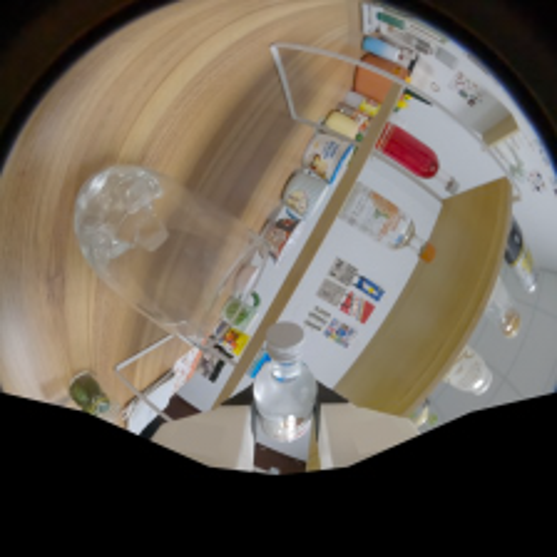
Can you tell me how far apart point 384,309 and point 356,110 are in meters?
1.808

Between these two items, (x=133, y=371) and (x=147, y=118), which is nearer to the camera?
(x=147, y=118)

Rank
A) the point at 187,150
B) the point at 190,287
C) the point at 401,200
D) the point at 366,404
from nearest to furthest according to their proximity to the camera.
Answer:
the point at 190,287, the point at 187,150, the point at 366,404, the point at 401,200

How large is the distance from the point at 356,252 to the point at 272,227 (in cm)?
148.1

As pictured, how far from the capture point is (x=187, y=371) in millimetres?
616

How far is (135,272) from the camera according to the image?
0.246 ft

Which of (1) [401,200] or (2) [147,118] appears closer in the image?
(2) [147,118]

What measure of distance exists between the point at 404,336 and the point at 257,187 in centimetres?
35.7

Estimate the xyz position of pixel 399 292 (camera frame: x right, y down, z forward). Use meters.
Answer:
(1.149, 0.116, 1.849)

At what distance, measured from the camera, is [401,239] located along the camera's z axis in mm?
160

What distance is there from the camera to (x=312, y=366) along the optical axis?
6.876 feet

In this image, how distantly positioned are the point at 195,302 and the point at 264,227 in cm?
53.0

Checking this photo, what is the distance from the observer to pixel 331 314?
6.521 feet

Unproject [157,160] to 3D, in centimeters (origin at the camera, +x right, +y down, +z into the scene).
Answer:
(-10.7, -10.6, 14.8)

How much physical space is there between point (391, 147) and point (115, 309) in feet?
1.092

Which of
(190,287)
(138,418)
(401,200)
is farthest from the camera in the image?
(401,200)

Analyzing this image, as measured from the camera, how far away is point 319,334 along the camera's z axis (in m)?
2.032

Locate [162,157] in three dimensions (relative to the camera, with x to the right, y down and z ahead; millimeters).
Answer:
(-104, -110, 152)

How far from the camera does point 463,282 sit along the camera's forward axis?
0.170m

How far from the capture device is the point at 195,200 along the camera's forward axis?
0.289 ft

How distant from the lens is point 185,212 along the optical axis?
0.080 meters

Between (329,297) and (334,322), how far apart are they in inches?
9.81

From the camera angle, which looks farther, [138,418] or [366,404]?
[138,418]
